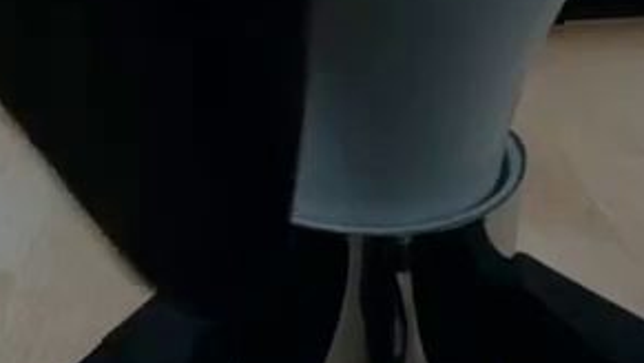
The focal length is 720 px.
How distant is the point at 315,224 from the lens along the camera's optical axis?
0.256ft

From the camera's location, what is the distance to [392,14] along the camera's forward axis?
6.1 cm

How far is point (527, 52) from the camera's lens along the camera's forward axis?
0.07m

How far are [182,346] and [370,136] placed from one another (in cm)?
2.9

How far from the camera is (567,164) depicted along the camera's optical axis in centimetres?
24.9

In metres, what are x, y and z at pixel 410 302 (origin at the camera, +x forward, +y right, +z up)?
(0.082, 0.010, -0.014)

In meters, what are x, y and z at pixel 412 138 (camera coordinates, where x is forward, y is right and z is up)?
(0.072, 0.009, 0.004)

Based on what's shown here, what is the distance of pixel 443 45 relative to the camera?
64mm

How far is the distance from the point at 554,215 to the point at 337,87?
171mm

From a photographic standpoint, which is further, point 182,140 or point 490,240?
point 490,240

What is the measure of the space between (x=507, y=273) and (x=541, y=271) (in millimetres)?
11

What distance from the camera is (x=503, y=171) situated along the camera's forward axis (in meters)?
0.08

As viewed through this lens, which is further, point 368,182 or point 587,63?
point 587,63

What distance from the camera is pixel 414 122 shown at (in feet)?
0.23

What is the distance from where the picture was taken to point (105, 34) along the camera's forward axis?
0.04 meters

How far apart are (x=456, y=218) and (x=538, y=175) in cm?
17.4

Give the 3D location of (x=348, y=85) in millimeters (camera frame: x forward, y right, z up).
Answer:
(67, 2, 9)

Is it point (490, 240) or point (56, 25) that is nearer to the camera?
point (56, 25)

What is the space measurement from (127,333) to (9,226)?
0.16 metres

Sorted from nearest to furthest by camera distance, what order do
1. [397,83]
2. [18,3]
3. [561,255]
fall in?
[18,3] → [397,83] → [561,255]

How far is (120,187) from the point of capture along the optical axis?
0.158 feet

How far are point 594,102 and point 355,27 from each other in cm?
25.3

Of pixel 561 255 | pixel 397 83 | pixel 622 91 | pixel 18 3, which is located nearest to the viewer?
pixel 18 3
